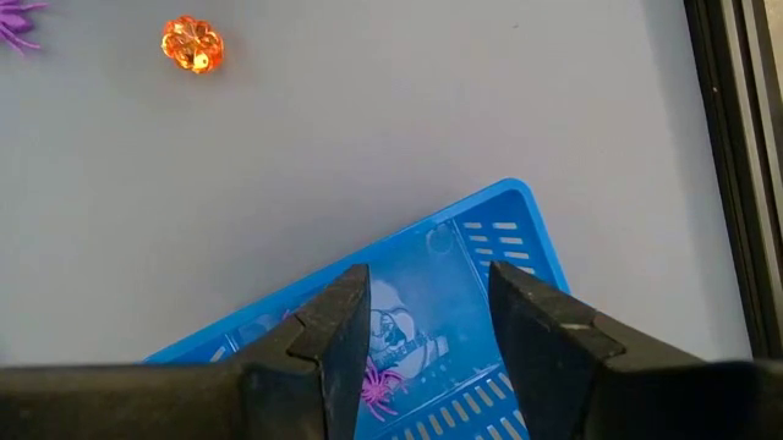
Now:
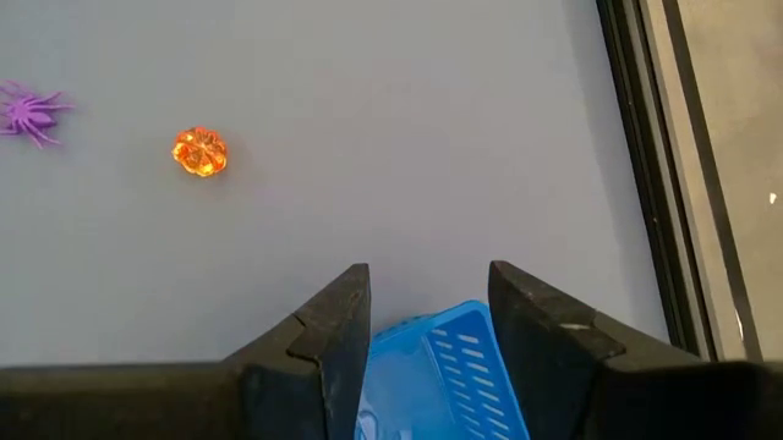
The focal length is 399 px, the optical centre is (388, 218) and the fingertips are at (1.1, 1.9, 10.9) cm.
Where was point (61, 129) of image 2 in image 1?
[42, 32]
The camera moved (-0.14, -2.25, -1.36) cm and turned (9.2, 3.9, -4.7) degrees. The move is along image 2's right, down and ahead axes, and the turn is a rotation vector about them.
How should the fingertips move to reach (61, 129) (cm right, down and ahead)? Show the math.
Same point in image 1: (42, 32)
Lens distortion: small
Without the rotation = (42, 32) rotated by (-9.2, -3.9, 4.7) degrees = (31, 69)
Disparity in y = 69 − 129 = -60 px
Pixels from centre = 69 − 218 = -149 px
Depth = (focal length × move down − pixels from centre × move ahead) / disparity = (399 × (-2.25) − (-149) × (-1.36)) / (-60) = (-897.75 − 202.64) / (-60) = -1100.39 / (-60) = 18.3 cm
Right of the camera ≈ -15.2 cm
Down from the camera ≈ -4.2 cm
Offset = (right, down, depth) − fingertips = (-15.2, -4.2, 18.3) − (1.1, 1.9, 10.9) = (-16.3, -6.1, 7.4) cm
Between the fingers? no
